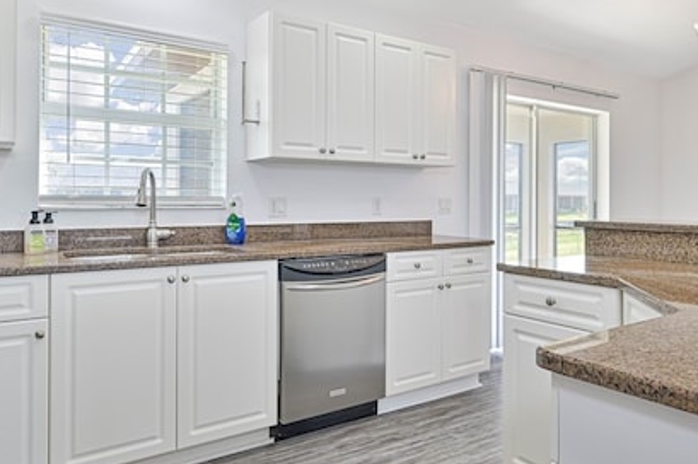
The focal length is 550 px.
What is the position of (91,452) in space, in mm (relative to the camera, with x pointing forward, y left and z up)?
(2275, 1022, -877)

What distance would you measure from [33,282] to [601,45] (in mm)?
4678

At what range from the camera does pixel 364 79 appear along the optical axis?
3.31 m

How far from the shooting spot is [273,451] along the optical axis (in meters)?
2.70

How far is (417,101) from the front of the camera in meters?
3.55

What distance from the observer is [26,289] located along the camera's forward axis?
2.13m

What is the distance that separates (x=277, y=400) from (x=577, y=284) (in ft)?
5.08

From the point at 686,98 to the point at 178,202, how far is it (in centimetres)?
525

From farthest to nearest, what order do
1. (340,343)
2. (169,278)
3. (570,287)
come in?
(340,343), (169,278), (570,287)

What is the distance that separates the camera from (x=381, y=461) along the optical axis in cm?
259

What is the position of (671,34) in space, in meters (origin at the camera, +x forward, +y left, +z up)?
(4.73, -2.86, 1.75)

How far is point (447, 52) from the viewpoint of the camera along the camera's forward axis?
12.0ft

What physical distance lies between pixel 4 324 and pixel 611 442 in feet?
6.83

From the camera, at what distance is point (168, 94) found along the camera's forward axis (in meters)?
3.04

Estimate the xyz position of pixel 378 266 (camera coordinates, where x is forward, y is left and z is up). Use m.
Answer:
(3.04, -0.16, -0.19)

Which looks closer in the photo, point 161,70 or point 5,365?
point 5,365

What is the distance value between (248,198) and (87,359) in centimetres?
133

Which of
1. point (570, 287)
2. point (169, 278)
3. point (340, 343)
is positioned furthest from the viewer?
point (340, 343)

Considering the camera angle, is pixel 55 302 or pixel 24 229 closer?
pixel 55 302

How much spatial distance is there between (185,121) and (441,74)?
5.52ft

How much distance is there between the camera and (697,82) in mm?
5497

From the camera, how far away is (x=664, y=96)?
18.8 feet

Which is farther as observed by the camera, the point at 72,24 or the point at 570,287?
the point at 72,24
